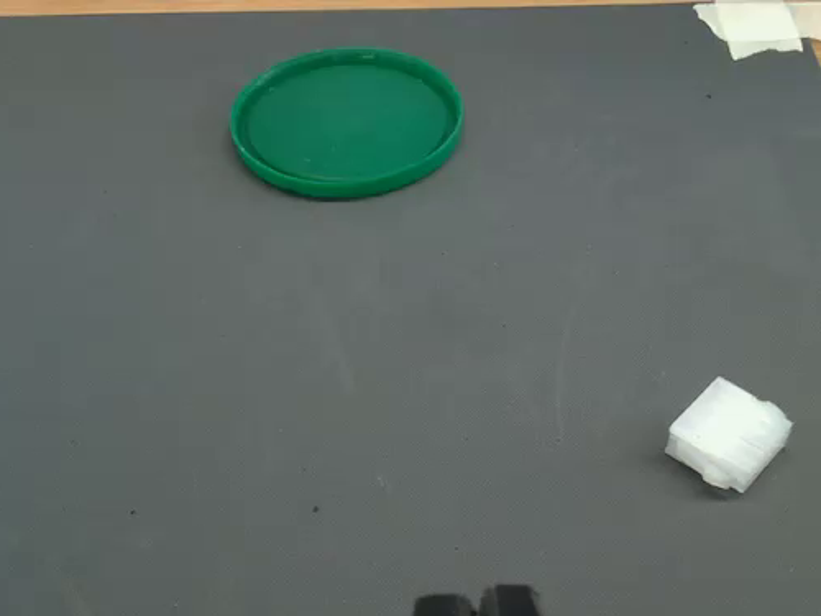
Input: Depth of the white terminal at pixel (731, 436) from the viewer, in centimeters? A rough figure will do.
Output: About 27 centimeters.
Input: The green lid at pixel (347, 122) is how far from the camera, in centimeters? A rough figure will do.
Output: The green lid at pixel (347, 122) sits about 39 centimeters away.
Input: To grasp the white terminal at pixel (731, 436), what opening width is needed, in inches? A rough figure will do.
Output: Roughly 1 inch.
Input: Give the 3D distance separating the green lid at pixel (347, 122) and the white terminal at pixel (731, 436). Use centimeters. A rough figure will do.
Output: About 20 centimeters apart.
